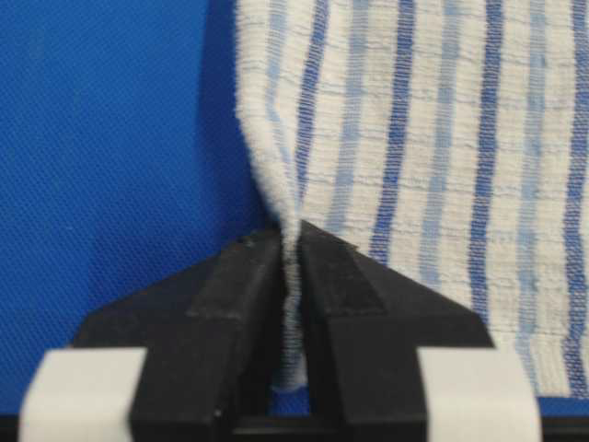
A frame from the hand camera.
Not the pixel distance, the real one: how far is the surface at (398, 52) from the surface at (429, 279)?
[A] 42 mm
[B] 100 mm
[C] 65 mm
[C] 65 mm
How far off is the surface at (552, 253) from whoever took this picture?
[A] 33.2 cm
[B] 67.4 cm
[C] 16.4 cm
[C] 16.4 cm
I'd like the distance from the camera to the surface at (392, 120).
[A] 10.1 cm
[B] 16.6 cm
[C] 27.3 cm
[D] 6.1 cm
[B] 16.6 cm
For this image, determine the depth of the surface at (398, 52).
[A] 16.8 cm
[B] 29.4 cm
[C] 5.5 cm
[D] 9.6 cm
[A] 16.8 cm
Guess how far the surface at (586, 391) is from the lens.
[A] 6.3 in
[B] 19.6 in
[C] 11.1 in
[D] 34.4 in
[A] 6.3 in
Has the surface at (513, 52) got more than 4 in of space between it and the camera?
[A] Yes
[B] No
[A] Yes
